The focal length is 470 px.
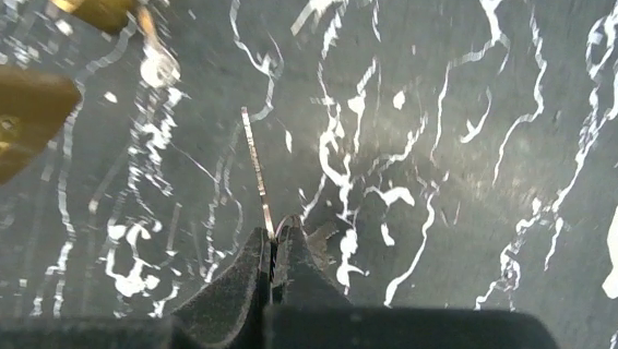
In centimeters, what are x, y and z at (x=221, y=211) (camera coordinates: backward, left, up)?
(-25.1, 4.7, -1.9)

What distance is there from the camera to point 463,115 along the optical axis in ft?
0.770

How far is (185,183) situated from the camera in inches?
9.98

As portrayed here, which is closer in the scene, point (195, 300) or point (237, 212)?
point (195, 300)

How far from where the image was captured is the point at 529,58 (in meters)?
0.230

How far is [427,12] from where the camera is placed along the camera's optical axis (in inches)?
9.31

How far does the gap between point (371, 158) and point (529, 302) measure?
10.4 centimetres

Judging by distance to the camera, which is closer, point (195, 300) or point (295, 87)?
point (195, 300)

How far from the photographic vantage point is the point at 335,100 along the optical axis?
24.3 centimetres

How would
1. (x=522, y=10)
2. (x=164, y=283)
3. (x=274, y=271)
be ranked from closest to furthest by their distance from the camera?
1. (x=274, y=271)
2. (x=522, y=10)
3. (x=164, y=283)

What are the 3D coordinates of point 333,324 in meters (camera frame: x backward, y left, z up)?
(-0.034, -0.002, -0.011)

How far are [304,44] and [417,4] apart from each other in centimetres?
6.0

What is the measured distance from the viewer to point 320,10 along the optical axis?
24.4cm

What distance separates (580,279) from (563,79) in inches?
3.82

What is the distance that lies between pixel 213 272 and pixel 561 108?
0.634 feet

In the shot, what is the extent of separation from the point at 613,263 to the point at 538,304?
0.130ft

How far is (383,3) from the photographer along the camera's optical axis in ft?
0.786

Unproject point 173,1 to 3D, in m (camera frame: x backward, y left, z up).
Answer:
(-0.254, 0.073, 0.093)

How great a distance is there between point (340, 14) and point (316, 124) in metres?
0.057

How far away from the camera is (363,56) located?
241 millimetres

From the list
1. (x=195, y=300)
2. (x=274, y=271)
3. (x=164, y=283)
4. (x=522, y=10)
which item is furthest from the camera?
(x=164, y=283)

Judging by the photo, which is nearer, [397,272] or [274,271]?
[274,271]

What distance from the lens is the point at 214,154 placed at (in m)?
0.251
